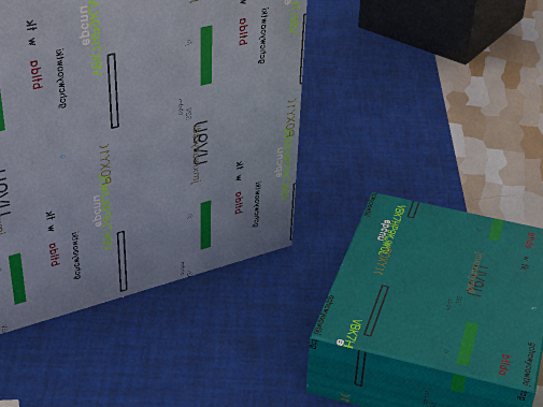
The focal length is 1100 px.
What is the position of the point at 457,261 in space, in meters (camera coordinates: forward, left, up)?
(0.404, -0.069, -0.021)

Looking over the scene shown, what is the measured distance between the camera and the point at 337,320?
37.5 centimetres

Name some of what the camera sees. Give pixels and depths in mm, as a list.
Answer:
- box (438, 318): 378 mm

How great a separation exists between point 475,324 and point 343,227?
0.101 meters

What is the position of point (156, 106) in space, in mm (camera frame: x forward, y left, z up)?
(380, 40, 34)

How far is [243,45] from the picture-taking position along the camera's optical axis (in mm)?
383

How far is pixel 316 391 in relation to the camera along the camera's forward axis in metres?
0.383

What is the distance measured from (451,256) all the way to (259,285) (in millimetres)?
77

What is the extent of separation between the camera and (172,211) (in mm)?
410

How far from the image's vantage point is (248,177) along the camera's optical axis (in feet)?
1.374

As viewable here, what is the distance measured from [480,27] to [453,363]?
0.266m

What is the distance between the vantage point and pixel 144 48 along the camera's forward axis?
14.35 inches

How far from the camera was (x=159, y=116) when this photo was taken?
383 mm

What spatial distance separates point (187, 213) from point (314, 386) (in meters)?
0.082

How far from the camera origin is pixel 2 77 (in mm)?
345
